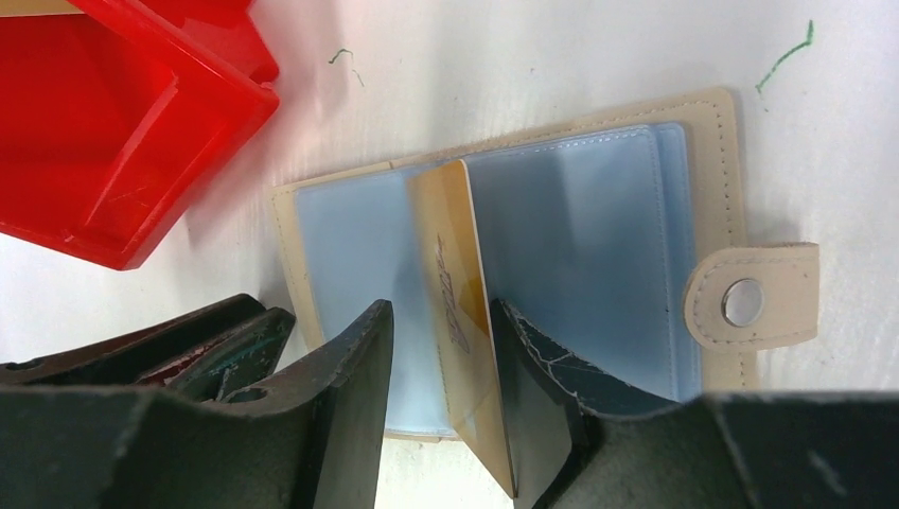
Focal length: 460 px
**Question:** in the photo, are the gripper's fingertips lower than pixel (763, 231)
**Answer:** Yes.

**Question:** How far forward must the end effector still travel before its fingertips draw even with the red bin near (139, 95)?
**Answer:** That'd be 11.6cm.

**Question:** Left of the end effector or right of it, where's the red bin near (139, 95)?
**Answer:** Confirmed: left.

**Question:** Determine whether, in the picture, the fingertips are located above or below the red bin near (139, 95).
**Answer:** The fingertips appear below the red bin near (139, 95) in the picture.

